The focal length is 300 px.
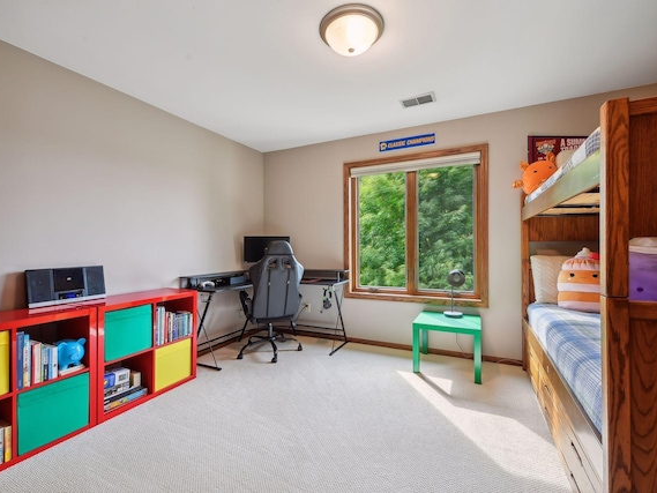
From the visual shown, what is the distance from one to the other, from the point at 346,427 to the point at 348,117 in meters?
2.72

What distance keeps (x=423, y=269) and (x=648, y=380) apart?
2485 mm

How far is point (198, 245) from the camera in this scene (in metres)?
3.31

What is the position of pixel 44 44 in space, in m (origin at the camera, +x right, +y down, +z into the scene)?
(-1.81, -1.29, 1.97)

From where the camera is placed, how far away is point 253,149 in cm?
409

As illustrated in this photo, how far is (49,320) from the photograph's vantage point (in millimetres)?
1807

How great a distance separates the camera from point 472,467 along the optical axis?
5.13 ft

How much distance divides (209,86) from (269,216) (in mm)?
1970

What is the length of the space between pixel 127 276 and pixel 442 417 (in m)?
2.70

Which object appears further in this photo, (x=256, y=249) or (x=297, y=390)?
(x=256, y=249)

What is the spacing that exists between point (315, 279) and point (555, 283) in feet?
7.67

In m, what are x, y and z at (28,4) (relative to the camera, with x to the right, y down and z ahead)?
(-1.60, -1.29, 1.65)

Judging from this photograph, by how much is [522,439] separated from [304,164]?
3449 millimetres

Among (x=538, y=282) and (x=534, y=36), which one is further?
(x=538, y=282)

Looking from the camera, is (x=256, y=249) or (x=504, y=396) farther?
(x=256, y=249)

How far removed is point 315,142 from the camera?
12.6 feet

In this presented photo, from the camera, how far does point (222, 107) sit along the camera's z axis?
2.86 m

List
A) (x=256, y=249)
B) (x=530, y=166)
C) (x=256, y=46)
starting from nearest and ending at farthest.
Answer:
(x=256, y=46), (x=530, y=166), (x=256, y=249)

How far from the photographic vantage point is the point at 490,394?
231 cm

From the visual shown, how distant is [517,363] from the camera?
2832 mm

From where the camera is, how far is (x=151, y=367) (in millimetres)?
2389

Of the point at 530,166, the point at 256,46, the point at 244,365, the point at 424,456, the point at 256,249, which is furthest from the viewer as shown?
the point at 256,249

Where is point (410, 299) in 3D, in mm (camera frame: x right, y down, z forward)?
(915, 590, 3336)
